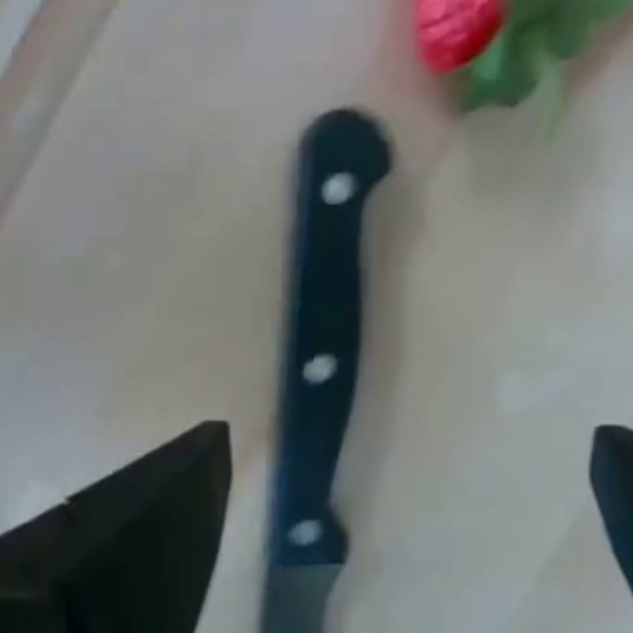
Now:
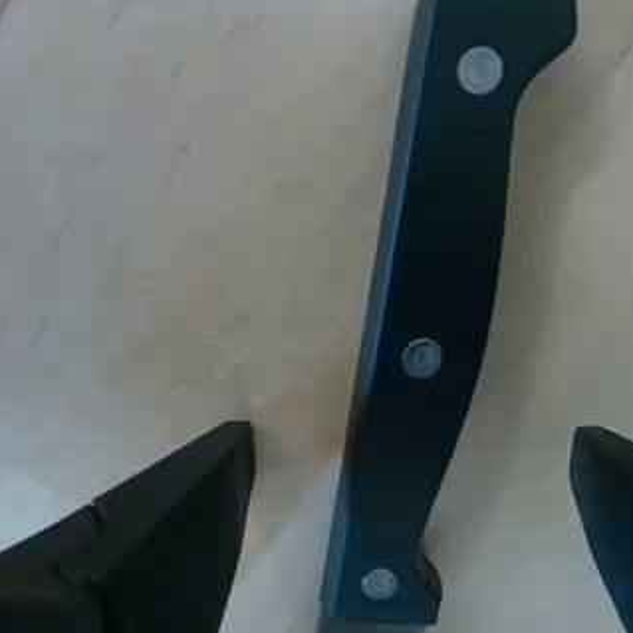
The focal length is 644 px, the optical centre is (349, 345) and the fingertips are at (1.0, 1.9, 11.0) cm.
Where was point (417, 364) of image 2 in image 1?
[316, 374]
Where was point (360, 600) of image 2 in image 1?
[292, 548]
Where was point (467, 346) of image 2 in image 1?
[347, 359]
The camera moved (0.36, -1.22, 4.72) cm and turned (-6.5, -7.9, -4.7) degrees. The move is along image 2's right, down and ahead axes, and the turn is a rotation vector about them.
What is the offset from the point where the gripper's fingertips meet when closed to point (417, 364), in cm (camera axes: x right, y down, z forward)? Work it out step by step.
In image 1: (316, 374)
Lens distortion: small
Corrected for the turn = (316, 374) rotated by (6.5, 7.9, 4.7) degrees = (406, 302)
Parallax in y = 302 − 364 = -62 px
Pixels from centre = 302 − 345 = -43 px
Depth = (focal length × move down − pixels from centre × move ahead) ÷ parallax = (644 × (-1.22) − (-43) × 4.72) ÷ (-62) = (-785.68 − (-202.96)) ÷ (-62) = -582.72 ÷ (-62) = 9.4 cm
Right of the camera = (x − centre x) × depth ÷ focal length = (417 − 349) × 9.4 ÷ 644 = 1.0 cm
Down from the camera = (y − centre y) × depth ÷ focal length = (364 − 345) × 9.4 ÷ 644 = 0.3 cm
From the fingertips = (right, down, depth) − fingertips = (1.0, 0.3, 9.4) − (1.0, 1.9, 11.0) = (0.0, -1.6, -1.6) cm
Would the fingertips close on that exact spot? no
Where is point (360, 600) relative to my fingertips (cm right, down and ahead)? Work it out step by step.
In image 1: (292, 548)
Lens distortion: small
Corrected for the turn = (292, 548) rotated by (6.5, 7.9, 4.7) degrees = (368, 468)
Parallax in y = 468 − 600 = -132 px
Pixels from centre = 468 − 345 = 123 px
Depth = (focal length × move down − pixels from centre × move ahead) ÷ parallax = (644 × (-1.22) − 123 × 4.72) ÷ (-132) = (-785.68 − 580.56) ÷ (-132) = -1366.24 ÷ (-132) = 10.4 cm
Right of the camera = (x − centre x) × depth ÷ focal length = (360 − 349) × 10.4 ÷ 644 = 0.2 cm
Down from the camera = (y − centre y) × depth ÷ focal length = (600 − 345) × 10.4 ÷ 644 = 4.1 cm
From the fingertips = (right, down, depth) − fingertips = (0.2, 4.1, 10.4) − (1.0, 1.9, 11.0) = (-0.8, 2.2, -0.6) cm
Would the fingertips close on that exact spot? no
